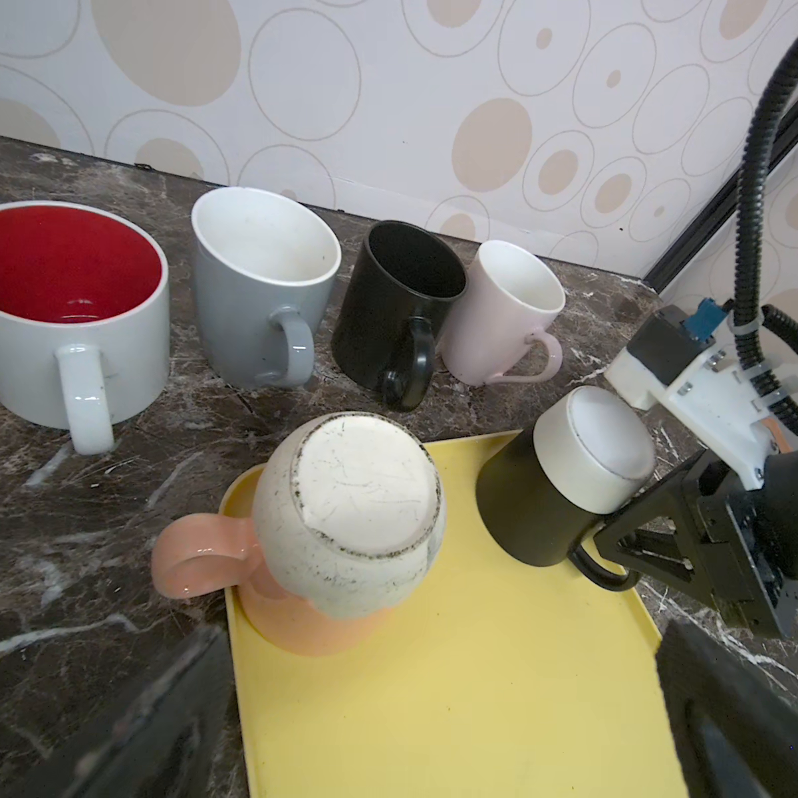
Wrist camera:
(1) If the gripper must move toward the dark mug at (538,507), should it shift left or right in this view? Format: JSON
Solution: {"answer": "right"}
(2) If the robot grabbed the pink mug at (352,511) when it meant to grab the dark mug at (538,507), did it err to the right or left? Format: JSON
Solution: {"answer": "left"}
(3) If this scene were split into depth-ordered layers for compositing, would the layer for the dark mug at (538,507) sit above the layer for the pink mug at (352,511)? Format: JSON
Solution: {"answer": "no"}
